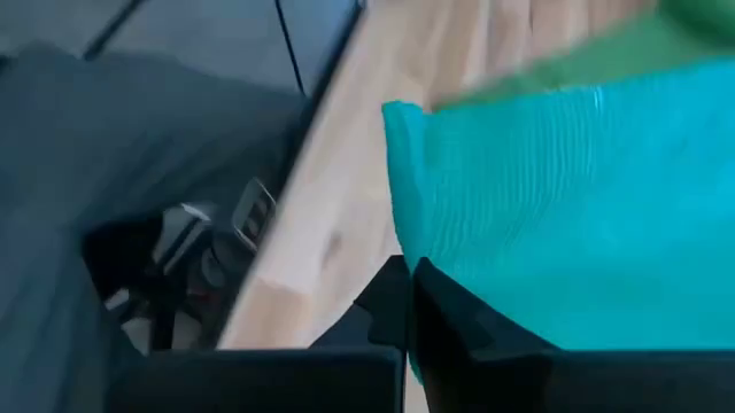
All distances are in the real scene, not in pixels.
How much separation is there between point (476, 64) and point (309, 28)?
19.8 cm

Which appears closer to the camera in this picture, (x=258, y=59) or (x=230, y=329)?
(x=230, y=329)

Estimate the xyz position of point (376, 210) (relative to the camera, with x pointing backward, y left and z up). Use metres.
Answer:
(-0.324, -0.001, -0.003)

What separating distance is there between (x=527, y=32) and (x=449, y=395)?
1.451 ft

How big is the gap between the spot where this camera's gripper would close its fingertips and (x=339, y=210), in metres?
0.22

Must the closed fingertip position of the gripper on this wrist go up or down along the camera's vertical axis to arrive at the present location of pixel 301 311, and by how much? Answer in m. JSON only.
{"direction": "down", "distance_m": 0.063}

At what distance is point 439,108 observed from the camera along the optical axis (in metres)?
0.37

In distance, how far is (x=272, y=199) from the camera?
12.67 inches

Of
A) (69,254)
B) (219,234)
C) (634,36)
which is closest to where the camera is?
(219,234)

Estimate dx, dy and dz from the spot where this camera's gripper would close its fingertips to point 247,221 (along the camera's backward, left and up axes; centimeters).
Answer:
(-17.2, 10.7, 0.7)

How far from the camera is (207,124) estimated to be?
38.2cm

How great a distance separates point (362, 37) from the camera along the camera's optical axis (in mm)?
425

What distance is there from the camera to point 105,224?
357 mm

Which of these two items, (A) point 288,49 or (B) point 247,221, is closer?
(B) point 247,221

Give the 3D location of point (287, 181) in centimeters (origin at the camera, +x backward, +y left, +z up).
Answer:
(-34.3, 8.0, 2.3)

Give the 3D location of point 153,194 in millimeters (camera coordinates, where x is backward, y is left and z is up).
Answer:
(-360, 215, 12)

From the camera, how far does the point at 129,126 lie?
39.9cm

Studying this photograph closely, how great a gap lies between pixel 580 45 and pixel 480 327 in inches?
17.23

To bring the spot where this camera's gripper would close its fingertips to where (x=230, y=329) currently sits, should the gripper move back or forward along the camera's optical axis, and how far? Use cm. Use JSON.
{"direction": "forward", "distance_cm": 17.6}

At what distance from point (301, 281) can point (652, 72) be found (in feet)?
1.32

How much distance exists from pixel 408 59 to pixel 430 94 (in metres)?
0.06

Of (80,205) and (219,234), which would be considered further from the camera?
(80,205)

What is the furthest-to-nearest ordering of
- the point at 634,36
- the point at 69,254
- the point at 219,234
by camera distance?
1. the point at 634,36
2. the point at 69,254
3. the point at 219,234

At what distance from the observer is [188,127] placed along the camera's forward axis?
0.39 metres

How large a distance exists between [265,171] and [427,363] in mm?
286

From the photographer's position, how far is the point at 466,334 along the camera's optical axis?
0.206 feet

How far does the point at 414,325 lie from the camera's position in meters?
0.09
